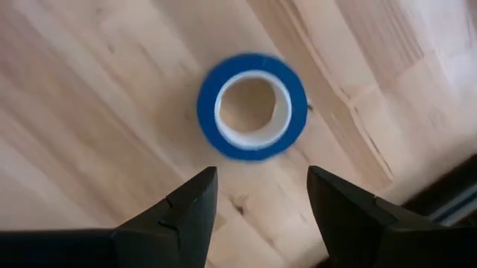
- If I'm looking through this camera, how far away is the blue tape roll at (252, 63)? A rough figure will do.
- 5 inches
- Looking at the wrist feed, should the fingers be moved up or down to point at the blue tape roll at (252, 63)?
- up
